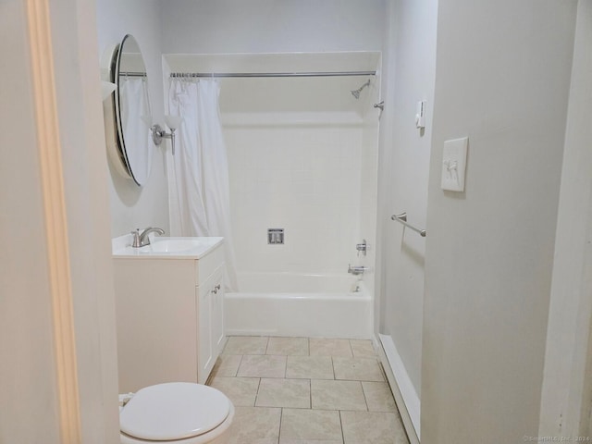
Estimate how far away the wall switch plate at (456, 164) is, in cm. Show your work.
Opposite edges: (456, 138), (452, 191)
Physical span ≈ 13.0 cm
Span in the image = √((456 - 452)² + (191 - 138)²) = 53 px
Focal length ≈ 330 px
Depth = focal length × physical span / span in the image = 330 × 13.0 / 53 = 80.9 cm
